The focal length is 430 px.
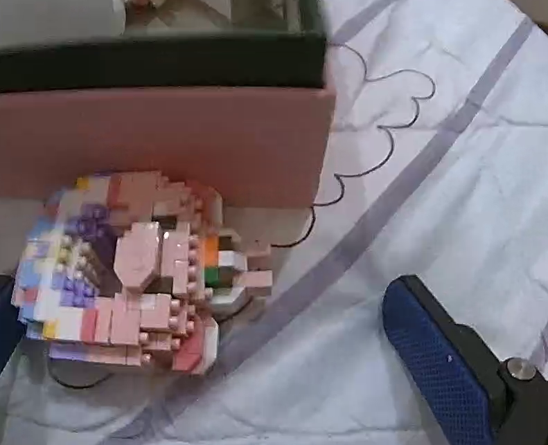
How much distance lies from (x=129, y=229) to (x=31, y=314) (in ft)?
0.104

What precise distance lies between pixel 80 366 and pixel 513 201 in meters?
0.141

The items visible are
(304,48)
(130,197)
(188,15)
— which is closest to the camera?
(304,48)

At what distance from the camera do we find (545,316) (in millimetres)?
110

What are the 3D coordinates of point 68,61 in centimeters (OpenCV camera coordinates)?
(-4.2, -3.3, 7.6)

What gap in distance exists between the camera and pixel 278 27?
153 mm

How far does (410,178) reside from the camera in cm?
13.2

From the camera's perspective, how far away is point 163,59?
0.079m

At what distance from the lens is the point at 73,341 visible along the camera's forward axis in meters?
0.085

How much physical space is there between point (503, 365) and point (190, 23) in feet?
0.531

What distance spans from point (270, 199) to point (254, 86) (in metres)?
0.041

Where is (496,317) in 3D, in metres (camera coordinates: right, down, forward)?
(0.065, 0.029, 0.110)

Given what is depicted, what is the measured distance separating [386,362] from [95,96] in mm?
95

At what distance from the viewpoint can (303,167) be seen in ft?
0.355

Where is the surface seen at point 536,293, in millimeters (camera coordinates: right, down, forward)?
(82, 24, 113)

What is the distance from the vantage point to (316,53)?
0.081 metres

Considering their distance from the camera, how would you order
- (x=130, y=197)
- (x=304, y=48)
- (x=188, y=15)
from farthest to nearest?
(x=188, y=15) → (x=130, y=197) → (x=304, y=48)

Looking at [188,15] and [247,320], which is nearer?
[247,320]

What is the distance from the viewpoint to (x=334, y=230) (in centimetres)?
12.2

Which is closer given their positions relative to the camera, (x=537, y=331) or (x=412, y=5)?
(x=537, y=331)

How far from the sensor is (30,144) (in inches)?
3.78
